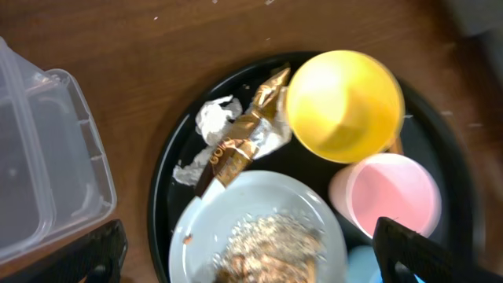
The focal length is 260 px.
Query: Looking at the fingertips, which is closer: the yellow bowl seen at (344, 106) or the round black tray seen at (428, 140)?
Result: yellow bowl
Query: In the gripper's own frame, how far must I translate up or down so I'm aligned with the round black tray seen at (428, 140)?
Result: down: 6.1 cm
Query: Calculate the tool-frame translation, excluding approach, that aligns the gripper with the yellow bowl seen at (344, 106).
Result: right: 11.0 cm, then down: 2.3 cm
